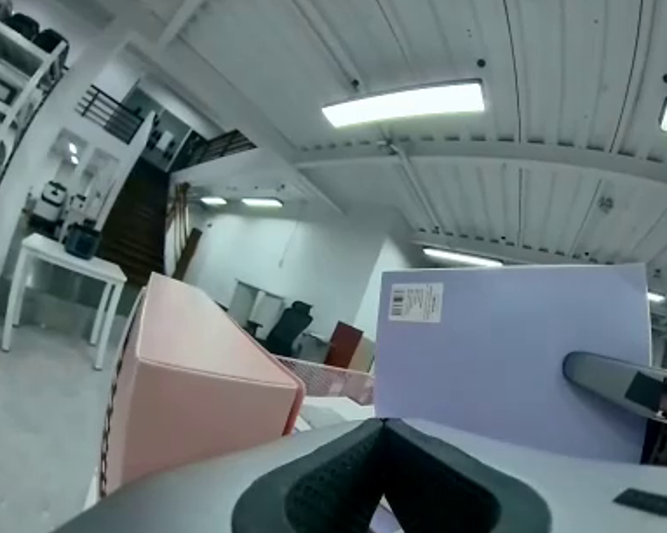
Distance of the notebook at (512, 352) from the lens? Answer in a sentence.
Relative to the camera, the notebook at (512, 352) sits at a depth of 0.18 m.

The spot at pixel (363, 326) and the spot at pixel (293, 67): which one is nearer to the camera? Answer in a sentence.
Checking the spot at pixel (363, 326) against the spot at pixel (293, 67), the one with less depth is the spot at pixel (293, 67).

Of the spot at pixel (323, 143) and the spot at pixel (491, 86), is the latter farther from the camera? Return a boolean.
False

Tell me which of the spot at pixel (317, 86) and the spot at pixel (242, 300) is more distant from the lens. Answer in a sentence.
Measured from the camera, the farther of the spot at pixel (317, 86) and the spot at pixel (242, 300) is the spot at pixel (242, 300).

